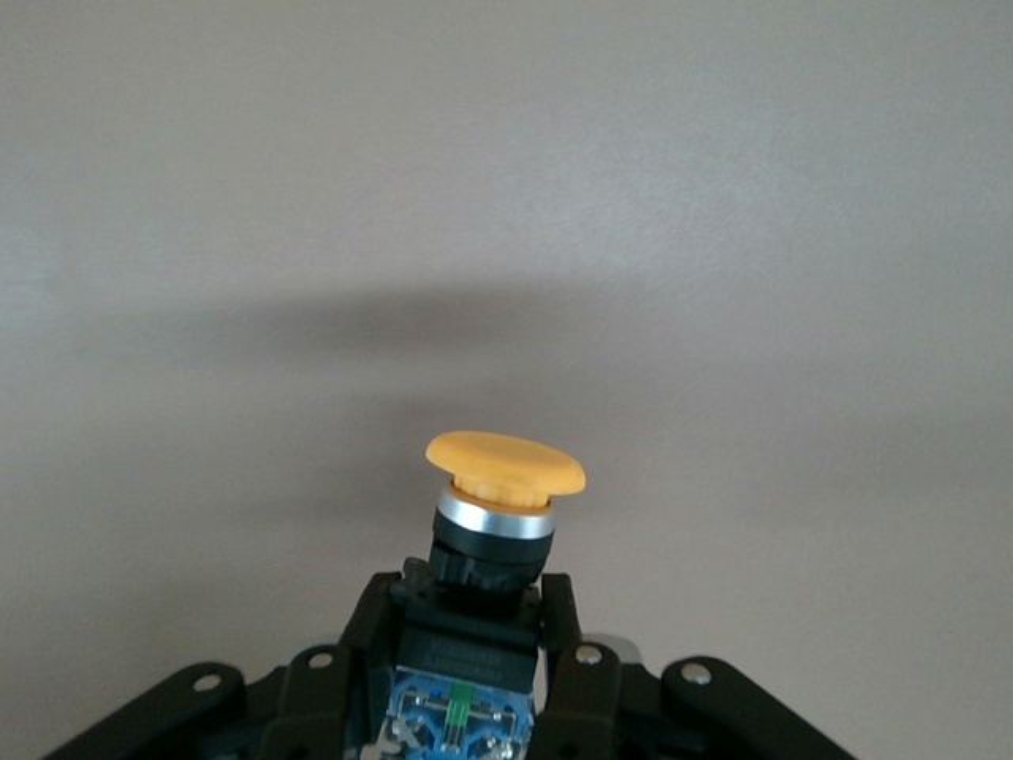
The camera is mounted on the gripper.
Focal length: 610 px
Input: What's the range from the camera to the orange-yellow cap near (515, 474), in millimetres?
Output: 142
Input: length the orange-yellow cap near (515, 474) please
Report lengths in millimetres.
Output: 38
